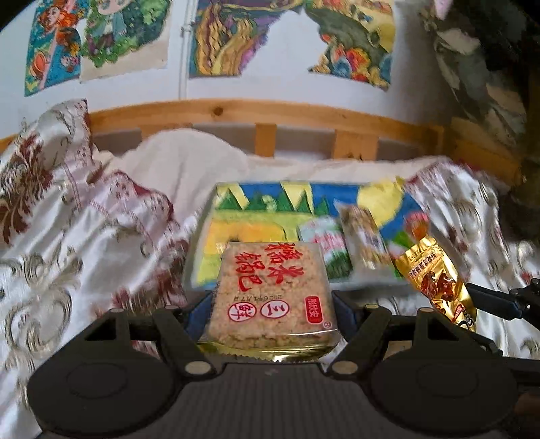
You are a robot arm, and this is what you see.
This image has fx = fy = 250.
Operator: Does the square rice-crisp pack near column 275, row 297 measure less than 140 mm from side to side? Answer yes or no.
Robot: Yes
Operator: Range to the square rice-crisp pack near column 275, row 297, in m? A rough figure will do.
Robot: 0.14 m
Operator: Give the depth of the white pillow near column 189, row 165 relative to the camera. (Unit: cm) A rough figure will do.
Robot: 44 cm
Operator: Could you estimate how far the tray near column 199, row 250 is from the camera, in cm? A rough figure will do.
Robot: 32 cm
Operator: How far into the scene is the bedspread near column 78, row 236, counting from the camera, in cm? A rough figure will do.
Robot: 26 cm
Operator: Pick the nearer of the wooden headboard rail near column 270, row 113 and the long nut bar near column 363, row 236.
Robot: The long nut bar
